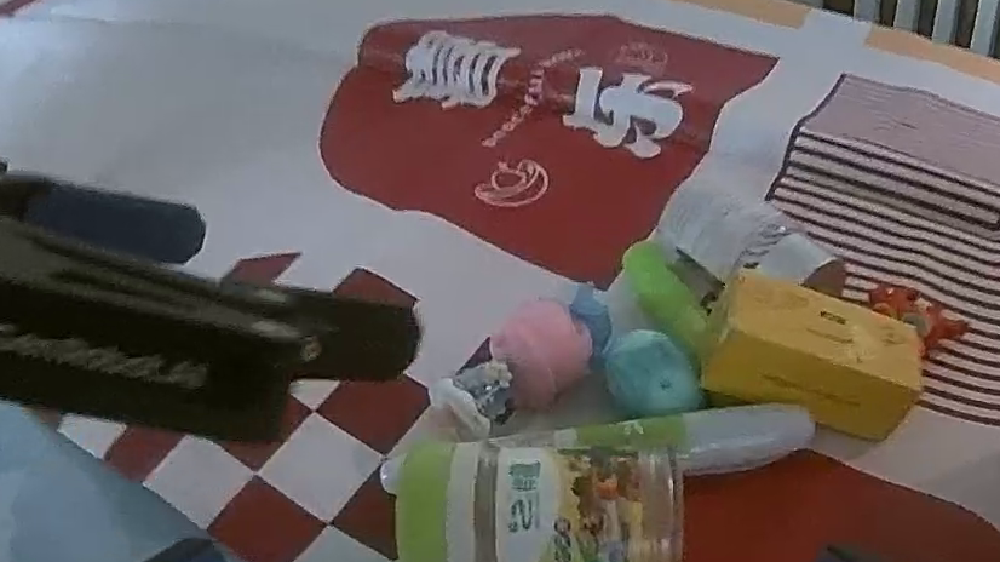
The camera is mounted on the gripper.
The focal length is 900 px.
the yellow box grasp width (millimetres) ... 37
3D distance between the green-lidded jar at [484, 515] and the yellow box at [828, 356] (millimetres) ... 120
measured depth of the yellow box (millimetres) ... 276
